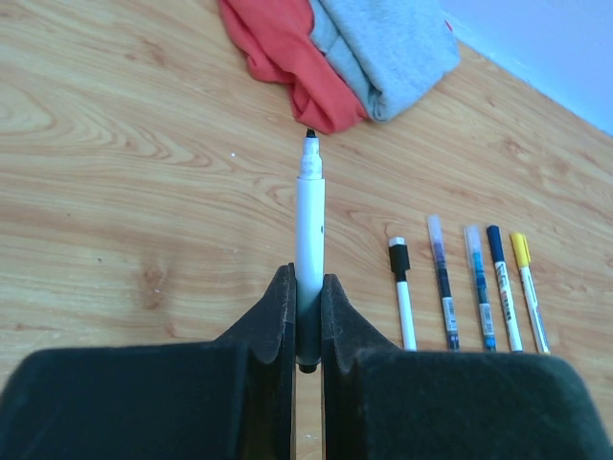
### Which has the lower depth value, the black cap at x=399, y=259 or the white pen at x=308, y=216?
The white pen

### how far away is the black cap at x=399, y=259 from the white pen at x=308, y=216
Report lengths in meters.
0.226 m

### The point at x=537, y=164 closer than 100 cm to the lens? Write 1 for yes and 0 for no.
1

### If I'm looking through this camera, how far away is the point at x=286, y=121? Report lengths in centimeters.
33.1 cm

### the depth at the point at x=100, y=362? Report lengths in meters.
0.034 m

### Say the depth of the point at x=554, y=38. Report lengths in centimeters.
55.5 cm

